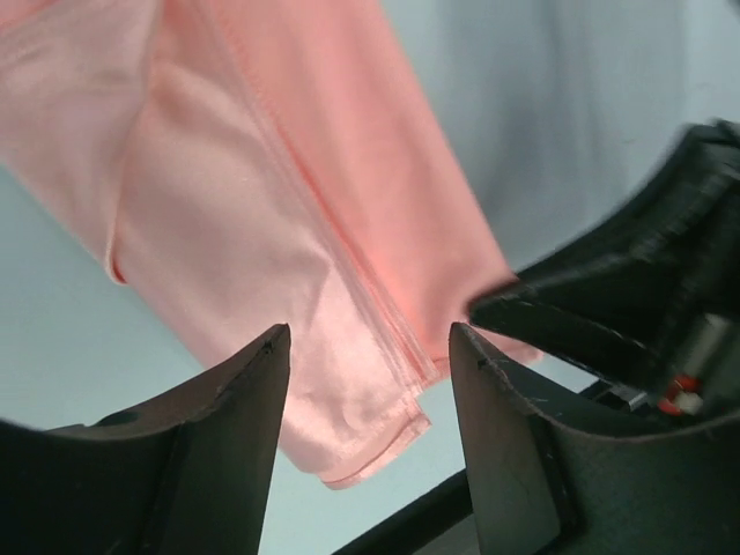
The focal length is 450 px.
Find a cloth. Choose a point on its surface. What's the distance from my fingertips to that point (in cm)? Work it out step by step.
Where the fingertips would meet: pixel (368, 335), depth ≈ 14.9 cm
Cloth: pixel (290, 256), depth ≈ 20.7 cm
Forward = object depth - fingertip depth = 20.7 - 14.9 = 5.8 cm
Right of the fingertips ≈ -3.6 cm
Down from the fingertips ≈ -2.9 cm
Straight-line distance = sqrt(forward^2 + right^2 + down^2) = sqrt(5.8^2 + (-3.6)^2 + (-2.9)^2) = 7.4 cm
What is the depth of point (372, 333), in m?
0.234
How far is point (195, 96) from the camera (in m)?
0.175
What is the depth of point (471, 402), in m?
0.118
